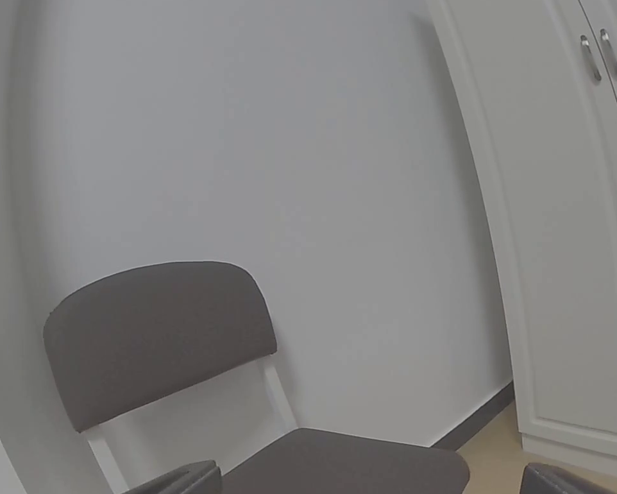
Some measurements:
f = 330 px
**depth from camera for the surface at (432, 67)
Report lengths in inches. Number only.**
45.1

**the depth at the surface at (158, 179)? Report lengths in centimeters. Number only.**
69.0

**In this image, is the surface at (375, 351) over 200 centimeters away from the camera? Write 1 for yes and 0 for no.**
0

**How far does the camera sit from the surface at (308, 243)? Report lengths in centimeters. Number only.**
81.9

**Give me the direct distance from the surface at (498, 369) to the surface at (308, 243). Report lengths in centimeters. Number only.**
91.4

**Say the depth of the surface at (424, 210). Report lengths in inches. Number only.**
39.8

